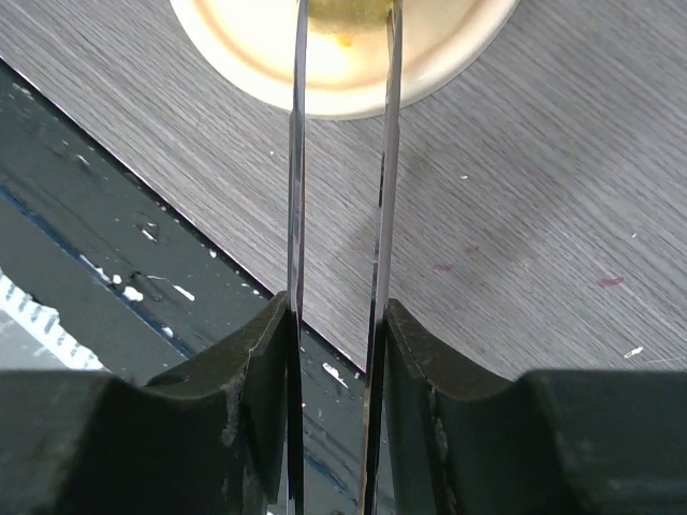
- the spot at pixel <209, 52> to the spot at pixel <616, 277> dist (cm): 20.7
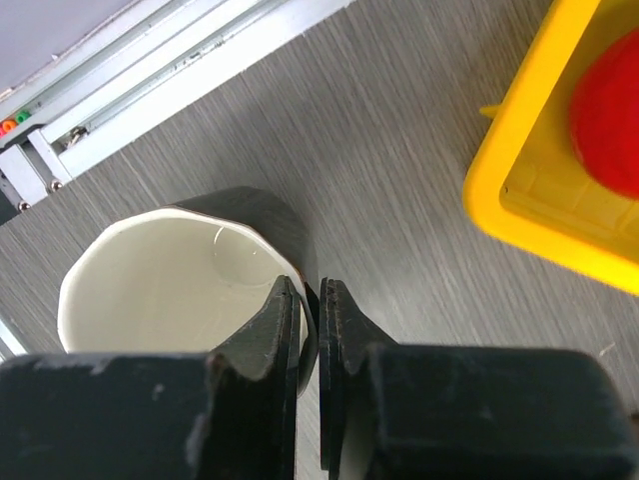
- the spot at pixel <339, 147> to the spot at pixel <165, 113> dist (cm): 10.8
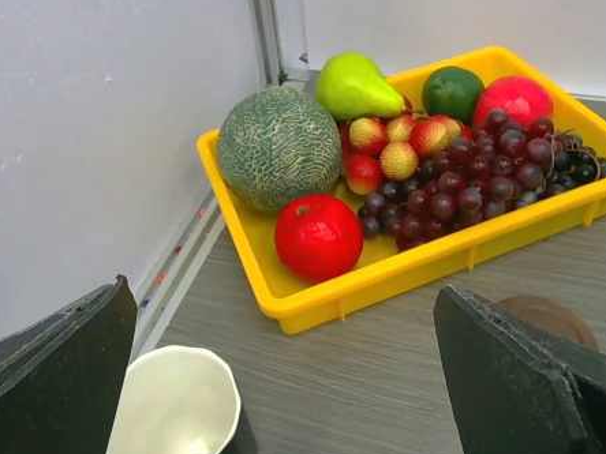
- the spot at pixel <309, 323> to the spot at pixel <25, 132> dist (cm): 26.2
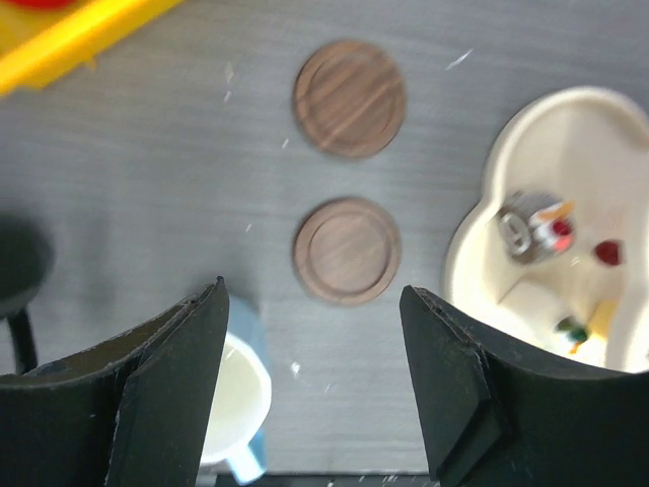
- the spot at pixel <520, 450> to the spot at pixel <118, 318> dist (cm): 31.7
